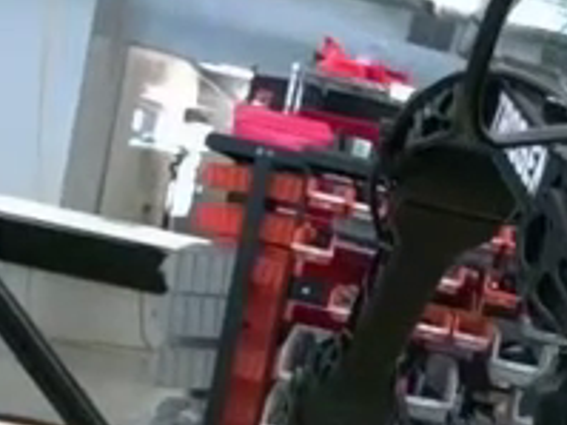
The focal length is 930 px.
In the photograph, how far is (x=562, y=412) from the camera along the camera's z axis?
27.9cm

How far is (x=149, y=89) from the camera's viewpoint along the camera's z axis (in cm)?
555.2

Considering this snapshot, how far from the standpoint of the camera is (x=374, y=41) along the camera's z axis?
17.885 ft

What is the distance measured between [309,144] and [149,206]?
2.963 metres

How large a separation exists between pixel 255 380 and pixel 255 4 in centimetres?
335.7

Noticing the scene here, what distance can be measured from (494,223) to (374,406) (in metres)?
0.220

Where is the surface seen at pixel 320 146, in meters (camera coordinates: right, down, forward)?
(0.113, -0.177, 2.617)

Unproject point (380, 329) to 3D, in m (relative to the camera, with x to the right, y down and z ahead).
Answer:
(0.068, 0.081, 0.642)

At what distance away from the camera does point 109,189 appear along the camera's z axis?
217.96 inches

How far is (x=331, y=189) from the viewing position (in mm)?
2460

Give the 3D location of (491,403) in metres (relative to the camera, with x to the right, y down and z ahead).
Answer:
(0.533, 0.491, 2.309)

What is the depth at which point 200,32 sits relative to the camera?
219.93 inches

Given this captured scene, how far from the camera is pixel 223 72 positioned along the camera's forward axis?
5.493m

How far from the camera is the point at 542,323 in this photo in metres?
0.285

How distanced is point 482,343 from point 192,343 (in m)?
0.946

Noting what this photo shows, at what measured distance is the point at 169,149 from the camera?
18.088ft
